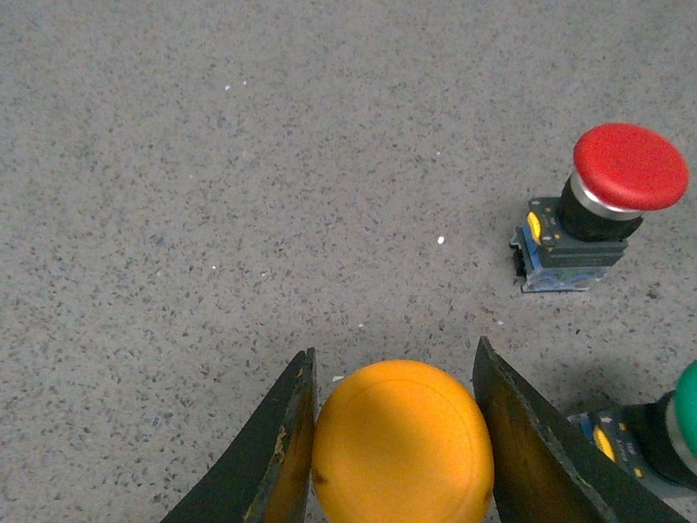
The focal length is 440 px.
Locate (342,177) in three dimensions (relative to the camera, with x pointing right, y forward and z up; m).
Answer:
(-0.003, 0.246, 0.051)

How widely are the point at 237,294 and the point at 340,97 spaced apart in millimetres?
152

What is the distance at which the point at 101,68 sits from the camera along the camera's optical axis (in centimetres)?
29.4

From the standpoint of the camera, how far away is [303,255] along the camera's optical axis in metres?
0.218

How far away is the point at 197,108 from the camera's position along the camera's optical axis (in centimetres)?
27.4

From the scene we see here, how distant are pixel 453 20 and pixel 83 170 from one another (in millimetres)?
283

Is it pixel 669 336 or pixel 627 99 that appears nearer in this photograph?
pixel 669 336

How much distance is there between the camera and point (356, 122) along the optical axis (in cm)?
26.9

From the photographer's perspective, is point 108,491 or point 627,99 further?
point 627,99

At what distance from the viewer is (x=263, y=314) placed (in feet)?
0.659

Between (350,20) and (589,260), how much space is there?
0.258 meters

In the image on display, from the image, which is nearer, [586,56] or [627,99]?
[627,99]

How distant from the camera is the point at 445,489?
7.6cm

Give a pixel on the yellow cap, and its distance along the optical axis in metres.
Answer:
[401,441], 0.081 metres

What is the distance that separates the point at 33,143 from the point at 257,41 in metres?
0.161

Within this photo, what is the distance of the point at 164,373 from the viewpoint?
0.185 metres

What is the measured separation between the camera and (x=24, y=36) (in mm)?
312

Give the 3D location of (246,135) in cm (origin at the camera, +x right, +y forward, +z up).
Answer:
(-6.1, 26.2, 8.0)
